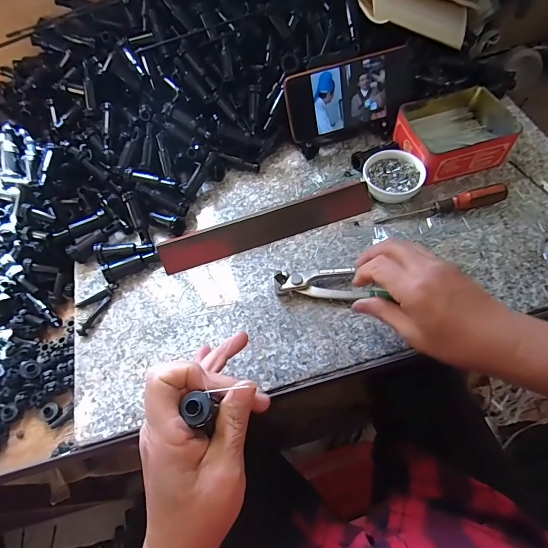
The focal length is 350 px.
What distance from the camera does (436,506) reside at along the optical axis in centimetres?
38.1

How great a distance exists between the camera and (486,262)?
0.391 m

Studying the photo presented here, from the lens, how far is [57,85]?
0.514m

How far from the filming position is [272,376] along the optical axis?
34.4cm

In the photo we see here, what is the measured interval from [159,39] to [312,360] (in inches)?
18.85

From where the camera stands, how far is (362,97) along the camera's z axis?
46.9cm

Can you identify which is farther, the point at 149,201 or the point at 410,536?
the point at 149,201

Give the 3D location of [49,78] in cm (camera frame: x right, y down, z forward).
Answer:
(-32.1, -27.9, 51.5)

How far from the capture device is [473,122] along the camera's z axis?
19.37 inches

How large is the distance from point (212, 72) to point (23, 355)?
1.436 feet

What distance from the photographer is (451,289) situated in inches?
10.06

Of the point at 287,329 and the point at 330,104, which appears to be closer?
the point at 287,329

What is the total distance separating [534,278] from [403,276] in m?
0.211

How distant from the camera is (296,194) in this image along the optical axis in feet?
1.525

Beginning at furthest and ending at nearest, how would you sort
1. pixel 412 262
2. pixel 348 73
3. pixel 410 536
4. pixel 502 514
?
pixel 348 73
pixel 502 514
pixel 410 536
pixel 412 262

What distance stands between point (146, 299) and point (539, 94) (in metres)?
0.680

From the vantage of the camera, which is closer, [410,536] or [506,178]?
[410,536]

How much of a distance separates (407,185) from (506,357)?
0.247m

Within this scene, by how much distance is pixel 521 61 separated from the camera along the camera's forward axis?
571 mm

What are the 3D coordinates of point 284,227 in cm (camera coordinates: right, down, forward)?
(1.3, -5.6, 42.6)

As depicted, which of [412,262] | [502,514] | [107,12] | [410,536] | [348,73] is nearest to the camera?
[412,262]

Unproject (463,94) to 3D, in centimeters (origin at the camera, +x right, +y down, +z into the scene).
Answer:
(26.6, -25.0, 49.7)

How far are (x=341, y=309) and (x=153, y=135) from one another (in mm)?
336
